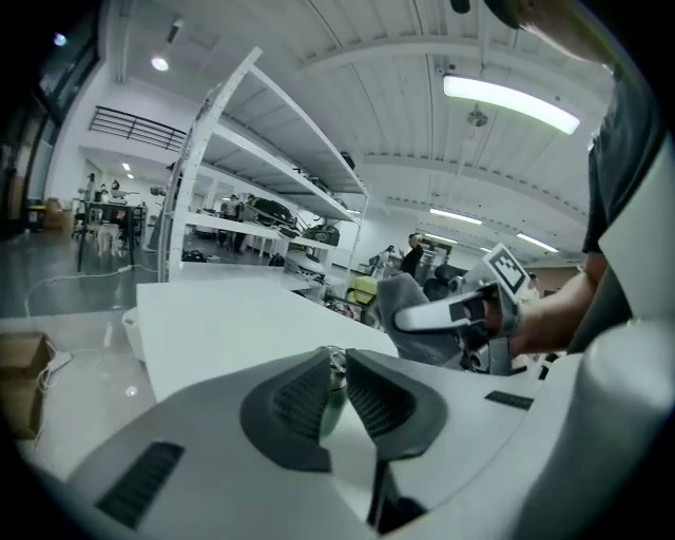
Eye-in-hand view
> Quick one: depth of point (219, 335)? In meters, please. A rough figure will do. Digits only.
0.3
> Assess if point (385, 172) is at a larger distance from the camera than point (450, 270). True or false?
True.
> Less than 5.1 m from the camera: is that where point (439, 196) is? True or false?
True.
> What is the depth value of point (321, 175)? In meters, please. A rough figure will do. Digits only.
1.8
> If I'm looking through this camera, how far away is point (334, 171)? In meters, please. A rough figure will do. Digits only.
1.6
